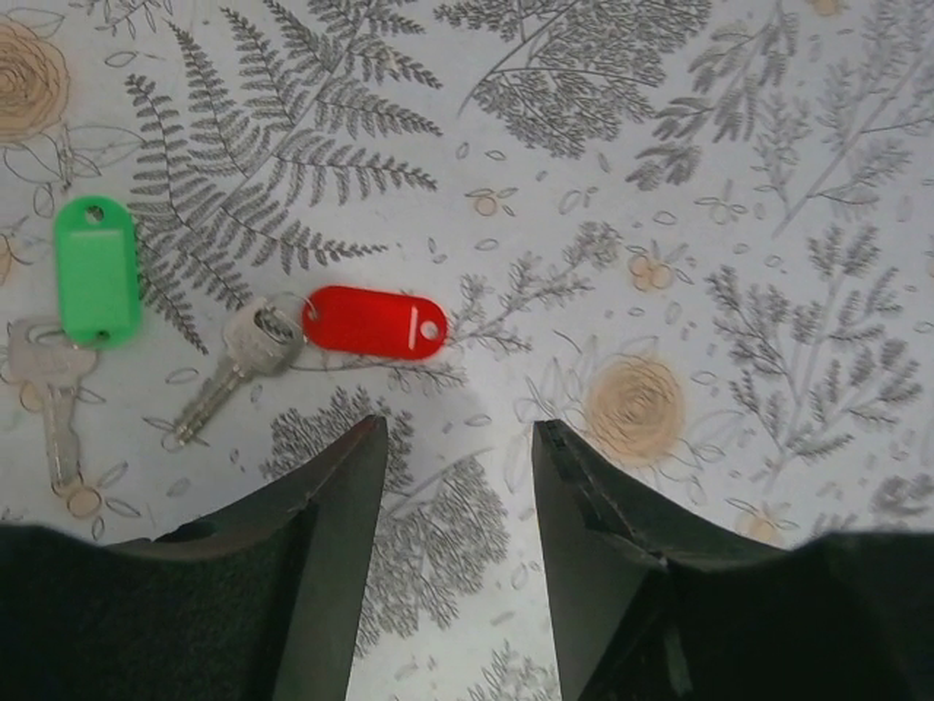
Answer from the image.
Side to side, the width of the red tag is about 2.1 centimetres.
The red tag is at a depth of 18.9 centimetres.
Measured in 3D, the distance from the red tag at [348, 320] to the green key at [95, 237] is 8.2 centimetres.
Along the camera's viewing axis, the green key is 17.6 centimetres out.
